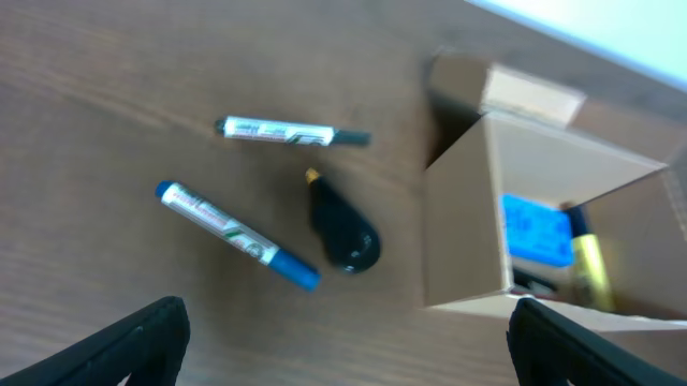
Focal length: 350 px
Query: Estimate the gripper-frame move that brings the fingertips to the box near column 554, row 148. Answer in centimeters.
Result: 18.2 cm right, then 2.5 cm down, then 21.8 cm forward
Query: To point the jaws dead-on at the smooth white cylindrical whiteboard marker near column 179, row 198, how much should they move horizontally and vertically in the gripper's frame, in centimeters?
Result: 12.2 cm left, then 4.4 cm down
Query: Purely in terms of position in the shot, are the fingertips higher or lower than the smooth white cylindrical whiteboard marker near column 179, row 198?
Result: Lower
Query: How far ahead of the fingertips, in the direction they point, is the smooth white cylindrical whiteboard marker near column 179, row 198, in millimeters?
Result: 158 mm
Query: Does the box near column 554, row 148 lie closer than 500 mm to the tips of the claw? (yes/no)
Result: Yes
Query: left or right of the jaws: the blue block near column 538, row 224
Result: Right
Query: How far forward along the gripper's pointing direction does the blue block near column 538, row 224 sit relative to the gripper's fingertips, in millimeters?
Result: 218 mm
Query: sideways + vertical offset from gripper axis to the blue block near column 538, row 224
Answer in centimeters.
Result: 18.6 cm right, then 10.2 cm down
